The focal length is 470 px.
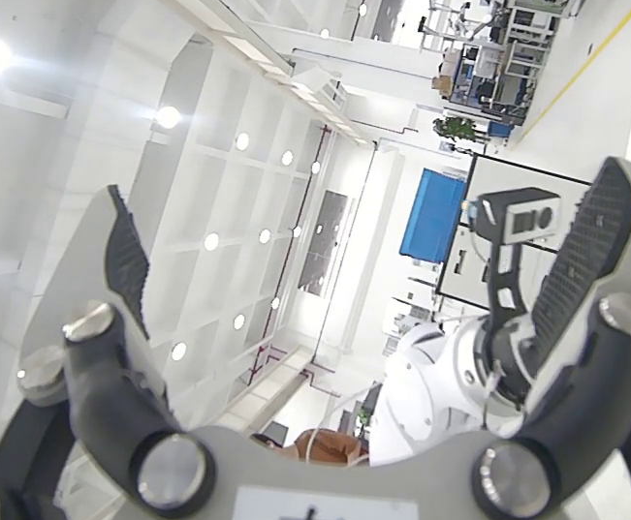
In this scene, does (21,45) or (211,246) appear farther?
(211,246)

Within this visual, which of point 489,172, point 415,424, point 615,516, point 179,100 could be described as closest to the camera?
point 415,424

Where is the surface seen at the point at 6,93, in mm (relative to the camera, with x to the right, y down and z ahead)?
(-2181, -1152, 3135)

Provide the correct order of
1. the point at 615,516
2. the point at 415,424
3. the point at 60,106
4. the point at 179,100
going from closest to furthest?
the point at 415,424 → the point at 615,516 → the point at 60,106 → the point at 179,100

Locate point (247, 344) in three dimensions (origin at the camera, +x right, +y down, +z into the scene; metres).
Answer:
(-0.896, 1.206, 7.245)

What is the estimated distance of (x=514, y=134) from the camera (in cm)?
571.9

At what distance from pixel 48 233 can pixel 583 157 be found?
4.19m

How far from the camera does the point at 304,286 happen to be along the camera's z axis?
713.4cm

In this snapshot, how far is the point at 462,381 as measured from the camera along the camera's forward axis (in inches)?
14.61

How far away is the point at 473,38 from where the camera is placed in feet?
17.36

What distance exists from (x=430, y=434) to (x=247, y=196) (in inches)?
226.70

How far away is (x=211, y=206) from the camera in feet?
17.67

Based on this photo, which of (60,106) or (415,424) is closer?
(415,424)

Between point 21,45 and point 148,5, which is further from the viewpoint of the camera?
point 148,5

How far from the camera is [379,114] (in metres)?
6.41

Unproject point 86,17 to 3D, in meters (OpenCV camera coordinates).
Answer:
(-1.833, -1.926, 3.461)

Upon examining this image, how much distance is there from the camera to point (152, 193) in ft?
15.35

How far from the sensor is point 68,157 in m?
3.65

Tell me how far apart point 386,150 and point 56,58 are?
435.9 cm

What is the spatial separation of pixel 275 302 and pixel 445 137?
11.308 feet

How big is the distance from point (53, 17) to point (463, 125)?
4611mm

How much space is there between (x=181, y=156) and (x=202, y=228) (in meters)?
1.00

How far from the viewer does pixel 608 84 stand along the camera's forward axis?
3.16 m
